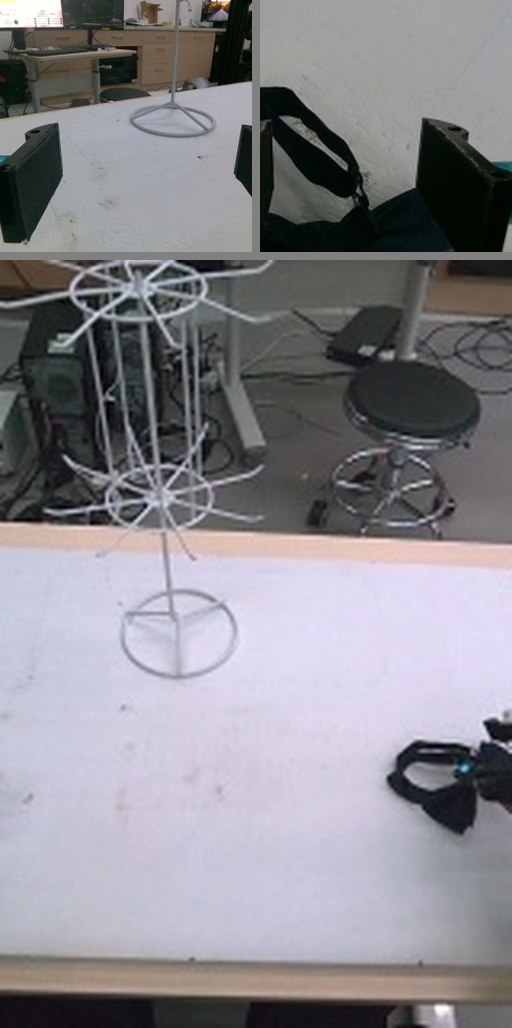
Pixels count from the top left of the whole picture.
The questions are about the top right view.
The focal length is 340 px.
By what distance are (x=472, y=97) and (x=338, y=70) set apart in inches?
3.03

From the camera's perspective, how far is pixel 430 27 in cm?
22.4

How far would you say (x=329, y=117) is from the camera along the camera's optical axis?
0.171m

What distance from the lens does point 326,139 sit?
0.161 m

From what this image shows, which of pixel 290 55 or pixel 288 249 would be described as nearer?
pixel 288 249

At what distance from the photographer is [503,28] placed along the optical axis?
9.51 inches

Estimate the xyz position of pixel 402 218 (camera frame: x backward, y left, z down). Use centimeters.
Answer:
(-14.3, -0.6, 3.8)

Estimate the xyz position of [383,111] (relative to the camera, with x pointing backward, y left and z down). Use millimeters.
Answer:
(-183, 2, -8)

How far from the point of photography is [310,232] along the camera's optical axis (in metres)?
0.127

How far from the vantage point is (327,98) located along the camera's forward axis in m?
0.176

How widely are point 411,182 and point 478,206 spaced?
0.088 m

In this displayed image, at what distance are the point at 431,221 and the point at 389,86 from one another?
0.255ft

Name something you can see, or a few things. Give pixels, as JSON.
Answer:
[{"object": "bow tie", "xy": [371, 248]}]

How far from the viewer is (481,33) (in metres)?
0.234

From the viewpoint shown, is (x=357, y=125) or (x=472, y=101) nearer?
(x=357, y=125)

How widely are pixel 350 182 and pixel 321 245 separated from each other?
34mm

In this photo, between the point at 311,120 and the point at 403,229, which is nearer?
the point at 403,229

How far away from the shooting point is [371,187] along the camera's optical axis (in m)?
0.160
